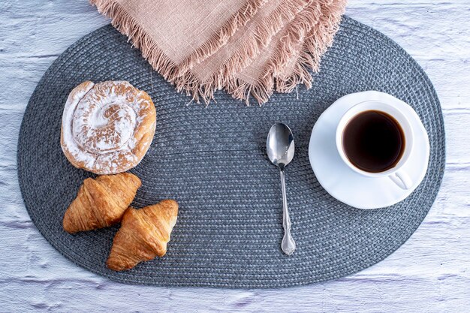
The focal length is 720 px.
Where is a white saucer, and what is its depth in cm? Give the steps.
Position in the image: (349, 178)
Edges: (310, 142), (423, 176)
Size in the image = sqrt((423 - 310)^2 + (176 - 142)^2) = 118 px
True size ≈ 12.2 cm
Depth = focal length * true size / size in the image = 720 * 12.2 / 118 = 74.4 cm
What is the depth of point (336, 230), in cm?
76.5
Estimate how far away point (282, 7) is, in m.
0.768
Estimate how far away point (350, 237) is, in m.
0.765
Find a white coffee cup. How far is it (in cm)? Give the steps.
Position in the image: (408, 136)
Edges: (355, 105), (411, 187)
Size in the image = sqrt((411 - 355)^2 + (187 - 105)^2) = 99 px
True size ≈ 9.8 cm
Depth = focal length * true size / size in the image = 720 * 9.8 / 99 = 71.3 cm
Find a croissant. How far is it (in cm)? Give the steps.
Position in the image: (100, 202)
Edges: (64, 227), (137, 177)
Size in the image = sqrt((137 - 64)^2 + (227 - 177)^2) = 88 px
True size ≈ 9.3 cm
Depth = focal length * true size / size in the image = 720 * 9.3 / 88 = 76.1 cm
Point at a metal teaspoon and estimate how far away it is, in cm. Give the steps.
Position in the image: (282, 160)
Edges: (278, 122), (288, 254)
Size in the image = sqrt((288 - 278)^2 + (254 - 122)^2) = 132 px
True size ≈ 14.1 cm
Depth = focal length * true size / size in the image = 720 * 14.1 / 132 = 76.9 cm
